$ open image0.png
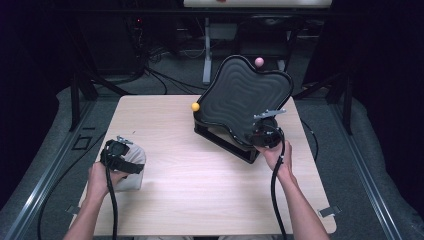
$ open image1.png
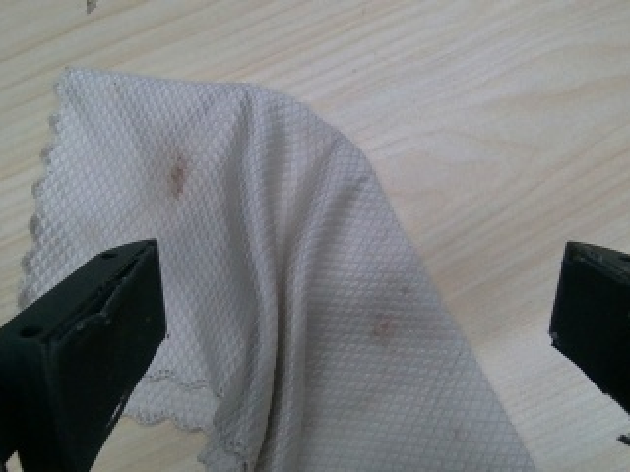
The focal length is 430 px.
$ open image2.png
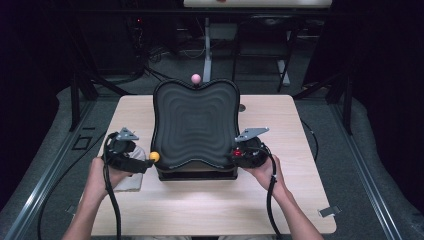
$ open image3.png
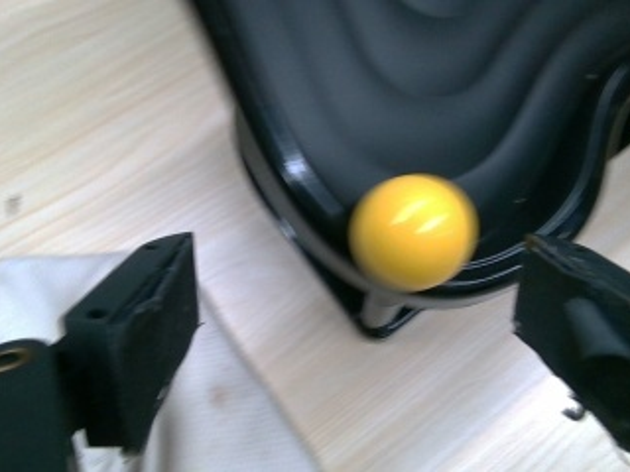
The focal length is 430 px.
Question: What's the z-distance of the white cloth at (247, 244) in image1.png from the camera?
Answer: about 149 mm

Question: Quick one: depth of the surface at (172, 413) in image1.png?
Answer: about 149 mm

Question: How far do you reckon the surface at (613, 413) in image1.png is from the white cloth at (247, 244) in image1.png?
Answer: about 135 mm

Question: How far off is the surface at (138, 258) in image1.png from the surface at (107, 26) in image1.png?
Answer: about 148 mm

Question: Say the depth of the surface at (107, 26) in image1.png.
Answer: about 185 mm

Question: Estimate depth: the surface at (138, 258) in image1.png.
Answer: about 87 mm

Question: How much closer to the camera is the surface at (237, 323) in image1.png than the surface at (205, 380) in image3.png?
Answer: 88 mm

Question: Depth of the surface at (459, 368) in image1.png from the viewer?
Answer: about 144 mm

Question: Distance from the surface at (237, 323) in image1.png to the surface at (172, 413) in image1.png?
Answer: about 40 mm

